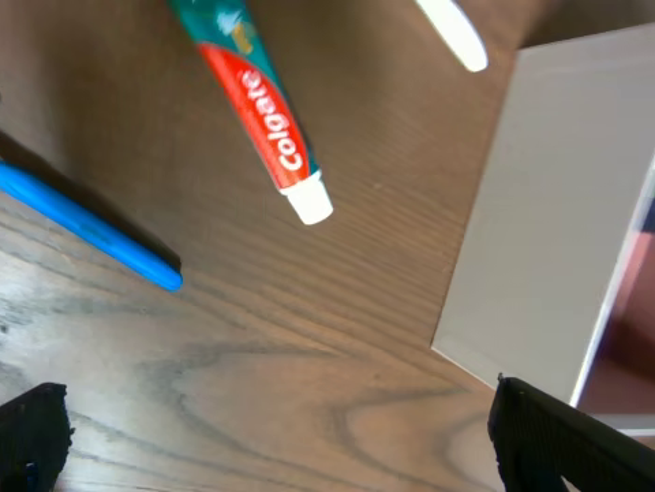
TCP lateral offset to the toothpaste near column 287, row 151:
8 mm right.
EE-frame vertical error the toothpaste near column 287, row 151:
23 mm up.
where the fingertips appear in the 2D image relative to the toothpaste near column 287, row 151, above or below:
Below.
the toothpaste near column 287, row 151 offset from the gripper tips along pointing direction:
128 mm.
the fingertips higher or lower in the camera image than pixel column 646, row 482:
Higher.
